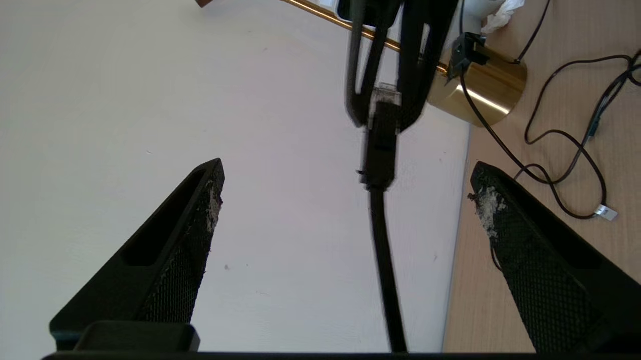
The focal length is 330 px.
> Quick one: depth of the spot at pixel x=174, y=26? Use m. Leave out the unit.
0.493
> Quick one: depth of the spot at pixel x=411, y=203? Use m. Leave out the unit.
0.523
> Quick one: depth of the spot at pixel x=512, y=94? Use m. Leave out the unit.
0.498
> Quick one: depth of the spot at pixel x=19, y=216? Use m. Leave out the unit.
0.373
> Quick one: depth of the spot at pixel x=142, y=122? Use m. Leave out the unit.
0.441
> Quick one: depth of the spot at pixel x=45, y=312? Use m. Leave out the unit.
0.356
